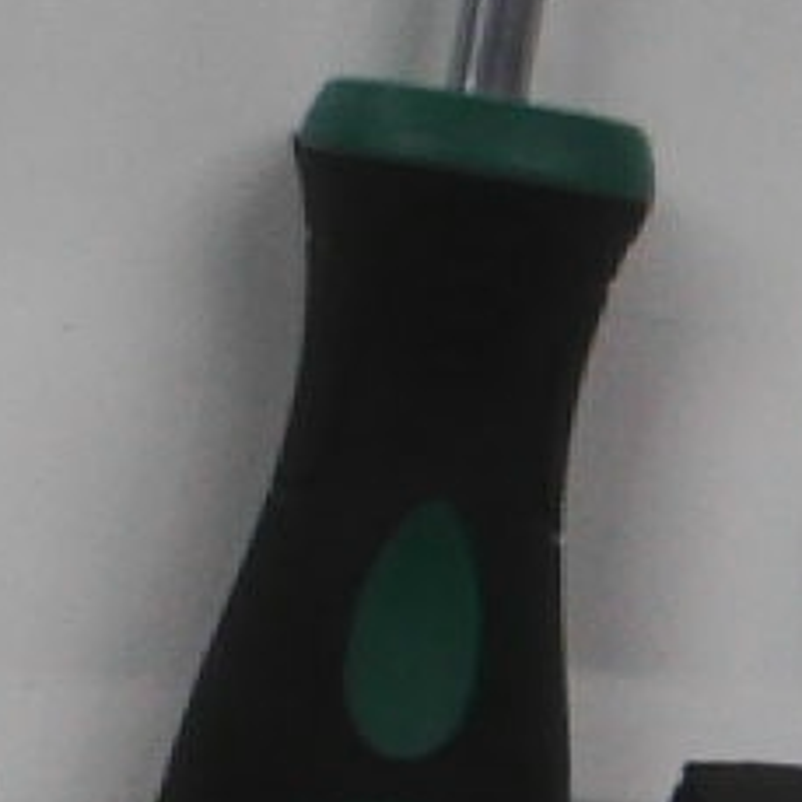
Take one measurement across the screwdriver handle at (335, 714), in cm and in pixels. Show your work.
Actual size ≈ 2.6 cm
Opposite edges: (195, 695), (566, 747)
Size in the image = √((566 − 195)² + (747 − 695)²) = 375 px
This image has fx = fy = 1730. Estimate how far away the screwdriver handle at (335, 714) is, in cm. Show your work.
Depth = focal length × actual size ÷ size in the image = 1730 × 2.6 ÷ 375 = 12.0 cm
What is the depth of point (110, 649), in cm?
13.5
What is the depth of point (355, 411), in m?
0.117
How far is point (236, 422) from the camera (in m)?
0.133
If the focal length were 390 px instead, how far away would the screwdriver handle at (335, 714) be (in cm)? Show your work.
Depth = focal length × actual size ÷ size in the image = 390 × 2.6 ÷ 375 = 2.7 cm
